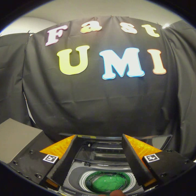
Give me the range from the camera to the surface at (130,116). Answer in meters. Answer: roughly 0.72 m
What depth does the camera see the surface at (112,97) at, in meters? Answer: roughly 0.71 m
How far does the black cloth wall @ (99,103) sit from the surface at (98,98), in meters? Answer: roughly 0.06 m
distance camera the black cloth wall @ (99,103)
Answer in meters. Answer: roughly 0.73 m
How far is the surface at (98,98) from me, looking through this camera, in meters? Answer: roughly 0.73 m
